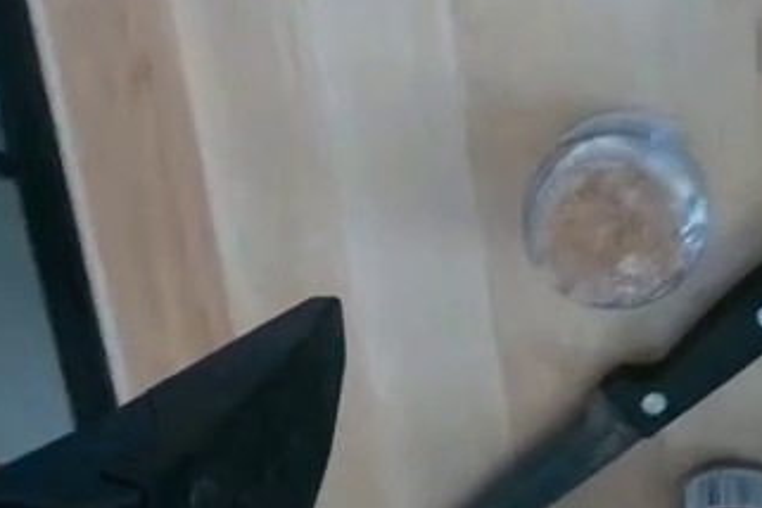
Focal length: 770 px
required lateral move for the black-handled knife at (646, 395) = right
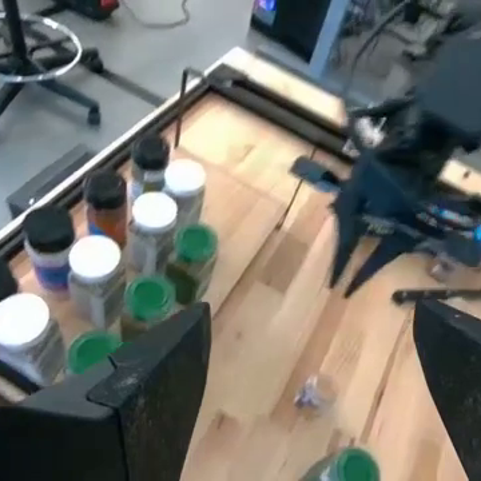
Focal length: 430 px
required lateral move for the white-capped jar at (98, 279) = left
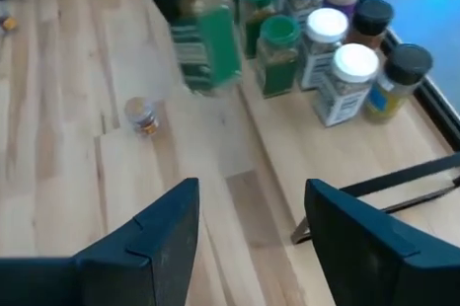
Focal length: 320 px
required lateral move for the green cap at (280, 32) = right
